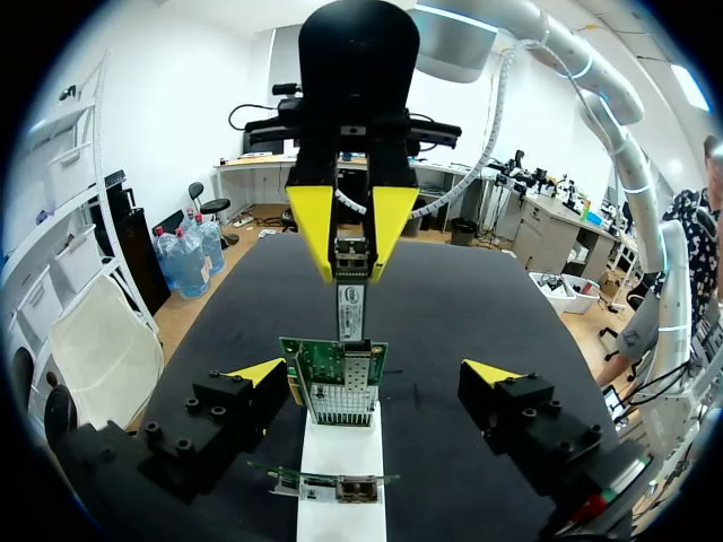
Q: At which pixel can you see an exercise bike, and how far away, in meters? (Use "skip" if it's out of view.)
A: skip
